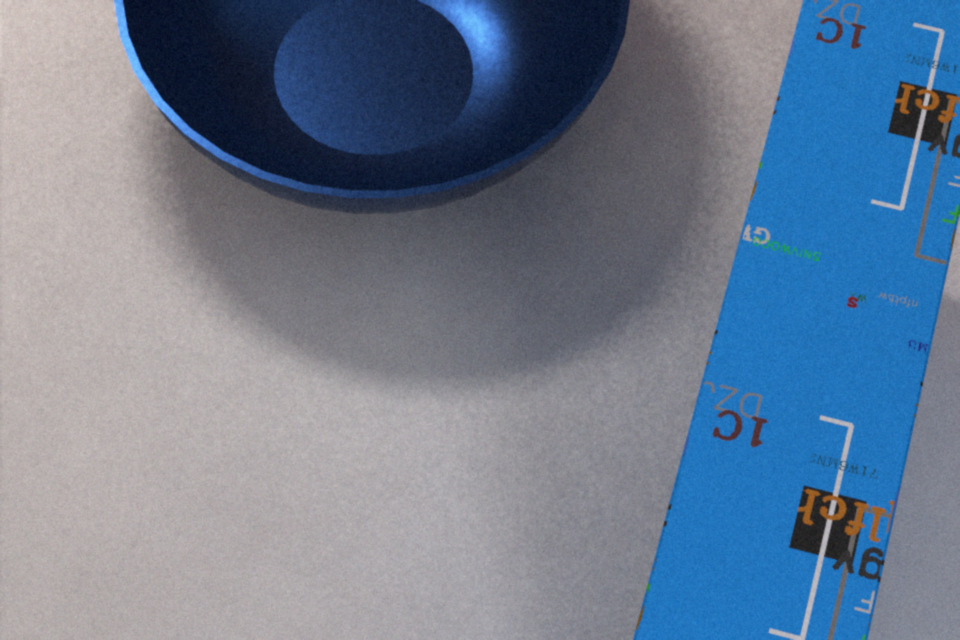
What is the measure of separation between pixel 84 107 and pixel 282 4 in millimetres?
85

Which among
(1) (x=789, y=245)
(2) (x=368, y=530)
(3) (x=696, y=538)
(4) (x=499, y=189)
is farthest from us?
(4) (x=499, y=189)

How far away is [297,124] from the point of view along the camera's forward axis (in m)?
0.968

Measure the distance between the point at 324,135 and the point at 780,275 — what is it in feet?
0.951

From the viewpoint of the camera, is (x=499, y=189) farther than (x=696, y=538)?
Yes

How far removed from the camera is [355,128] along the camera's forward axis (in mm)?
968

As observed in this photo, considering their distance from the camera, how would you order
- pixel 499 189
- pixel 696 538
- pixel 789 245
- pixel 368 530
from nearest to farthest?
1. pixel 696 538
2. pixel 789 245
3. pixel 368 530
4. pixel 499 189

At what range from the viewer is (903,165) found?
2.422 ft

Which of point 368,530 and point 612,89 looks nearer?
point 368,530

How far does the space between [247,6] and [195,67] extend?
40 millimetres

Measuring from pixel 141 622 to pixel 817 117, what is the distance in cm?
29.1

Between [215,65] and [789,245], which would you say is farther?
[215,65]

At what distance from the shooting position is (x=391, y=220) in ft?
3.126

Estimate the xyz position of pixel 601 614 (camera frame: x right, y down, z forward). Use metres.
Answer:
(0.041, 0.099, 0.877)

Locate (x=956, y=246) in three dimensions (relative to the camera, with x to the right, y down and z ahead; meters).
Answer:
(0.174, -0.027, 0.955)

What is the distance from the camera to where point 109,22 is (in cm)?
99.4

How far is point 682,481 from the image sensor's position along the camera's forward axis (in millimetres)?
686

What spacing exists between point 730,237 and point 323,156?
0.499ft

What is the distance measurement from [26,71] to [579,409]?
0.817 ft

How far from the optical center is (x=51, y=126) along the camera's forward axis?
3.180 ft

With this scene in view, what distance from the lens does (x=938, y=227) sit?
728 millimetres

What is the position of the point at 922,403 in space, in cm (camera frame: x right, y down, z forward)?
(15.6, 2.9, 92.1)

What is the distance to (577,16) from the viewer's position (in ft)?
3.169
